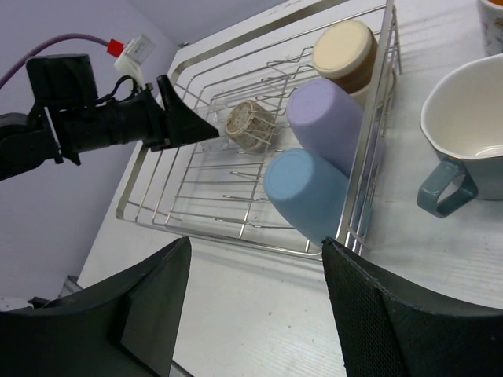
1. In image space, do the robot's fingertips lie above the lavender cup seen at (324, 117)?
No.
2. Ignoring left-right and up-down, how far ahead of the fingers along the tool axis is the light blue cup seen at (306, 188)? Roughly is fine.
Close to 0.08 m.
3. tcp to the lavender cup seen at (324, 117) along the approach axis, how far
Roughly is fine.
0.14 m ahead.
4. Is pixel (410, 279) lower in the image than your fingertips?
Yes.
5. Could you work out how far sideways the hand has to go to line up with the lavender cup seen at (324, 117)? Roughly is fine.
That's 0.06 m right.
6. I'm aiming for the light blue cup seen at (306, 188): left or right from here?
The answer is right.
